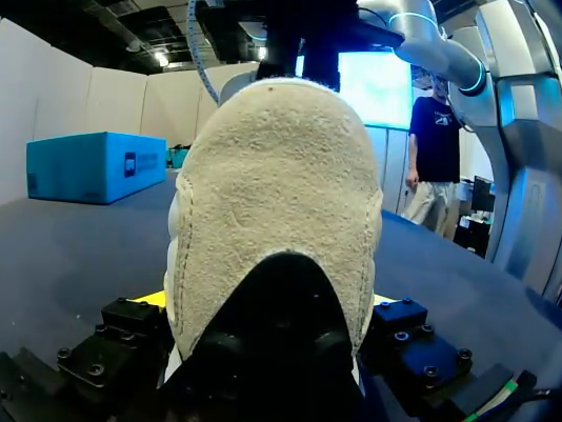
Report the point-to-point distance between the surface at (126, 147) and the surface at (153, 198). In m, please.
0.130 m

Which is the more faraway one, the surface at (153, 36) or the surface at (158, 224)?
the surface at (153, 36)

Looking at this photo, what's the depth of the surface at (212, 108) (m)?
2.242 m

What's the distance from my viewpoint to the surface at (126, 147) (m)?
0.382 m

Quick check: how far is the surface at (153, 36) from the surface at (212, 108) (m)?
3.184 m

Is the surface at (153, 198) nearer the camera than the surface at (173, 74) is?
yes

